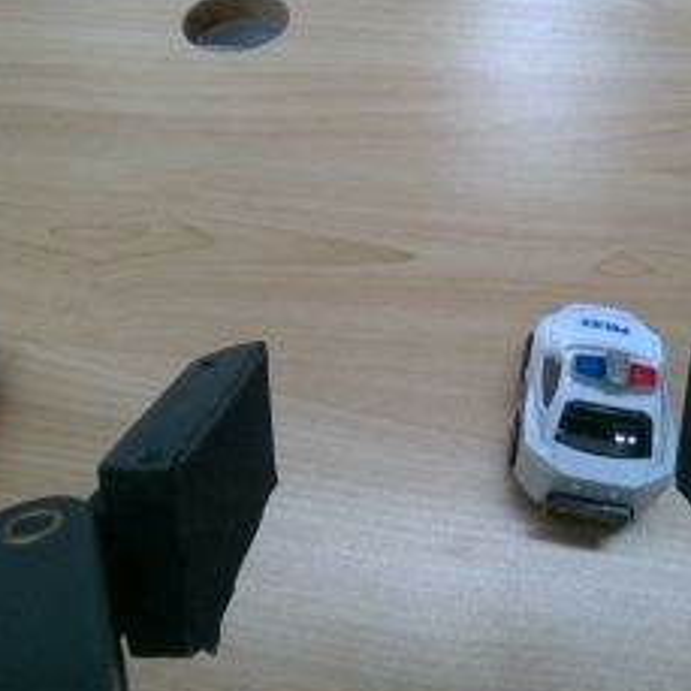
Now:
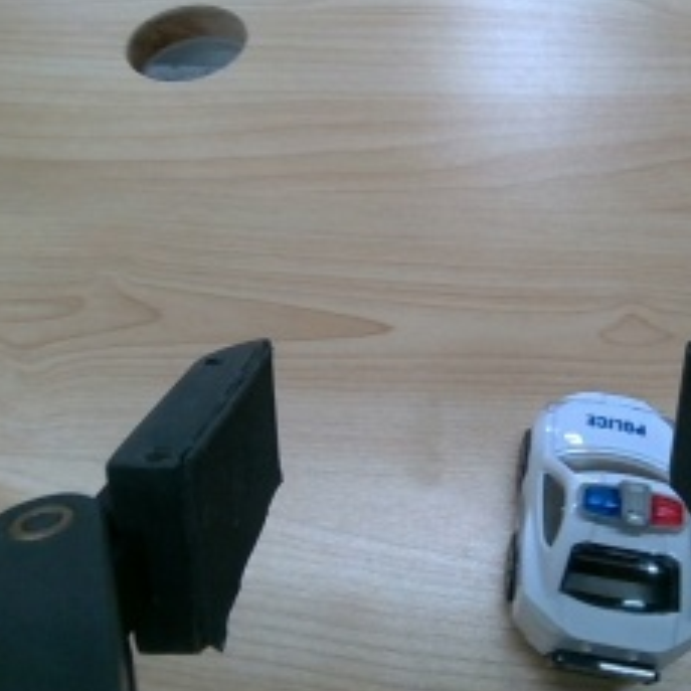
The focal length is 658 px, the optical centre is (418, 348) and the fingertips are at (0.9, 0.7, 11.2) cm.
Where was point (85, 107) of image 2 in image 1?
[148, 71]
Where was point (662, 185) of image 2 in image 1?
[651, 150]
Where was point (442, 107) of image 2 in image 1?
[461, 81]
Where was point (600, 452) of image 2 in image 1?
[591, 343]
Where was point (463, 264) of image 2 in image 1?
[476, 207]
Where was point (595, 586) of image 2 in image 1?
[583, 441]
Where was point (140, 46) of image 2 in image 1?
[193, 23]
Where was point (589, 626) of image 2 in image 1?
[578, 466]
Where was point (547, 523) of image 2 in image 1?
[545, 392]
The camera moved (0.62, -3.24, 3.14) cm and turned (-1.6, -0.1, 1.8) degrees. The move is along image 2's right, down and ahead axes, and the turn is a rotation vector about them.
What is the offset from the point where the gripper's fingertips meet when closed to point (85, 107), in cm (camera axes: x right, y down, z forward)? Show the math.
In image 1: (148, 71)
Lens distortion: small
Corrected for the turn = (148, 71) rotated by (1.6, 0.1, -1.8) degrees = (137, 58)
Disparity in x = 137 - 85 = 52 px
Pixels from centre = 137 - 418 = -281 px
Depth = (focal length · move right - pixels from centre · move ahead) / disparity = (658 · 0.62 - (-281) · 3.14) / 52 = (407.96 - (-882.34)) / 52 = 1290.3 / 52 = 24.8 cm
Right of the camera = (x - centre x) · depth / focal length = (85 - 418) · 24.8 / 658 = -12.6 cm
Down from the camera = (y - centre y) · depth / focal length = (107 - 348) · 24.8 / 658 = -9.1 cm
From the fingertips = (right, down, depth) - fingertips = (-12.6, -9.1, 24.8) - (0.9, 0.7, 11.2) = (-13.5, -9.8, 13.6) cm
Is that point where the fingertips would close? no
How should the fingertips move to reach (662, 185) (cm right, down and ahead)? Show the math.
In image 1: (651, 150)
Lens distortion: small
Corrected for the turn = (651, 150) rotated by (1.6, 0.1, -1.8) degrees = (648, 122)
Disparity in y = 122 - 185 = -63 px
Pixels from centre = 122 - 348 = -226 px
Depth = (focal length · move down - pixels from centre · move ahead) / disparity = (658 · (-3.24) - (-226) · 3.14) / (-63) = (-2131.92 - (-709.64)) / (-63) = -1422.28 / (-63) = 22.6 cm
Right of the camera = (x - centre x) · depth / focal length = (662 - 418) · 22.6 / 658 = 8.4 cm
Down from the camera = (y - centre y) · depth / focal length = (185 - 348) · 22.6 / 658 = -5.6 cm
From the fingertips = (right, down, depth) - fingertips = (8.4, -5.6, 22.6) - (0.9, 0.7, 11.2) = (7.5, -6.3, 11.4) cm
Is that point where the fingertips would close? no
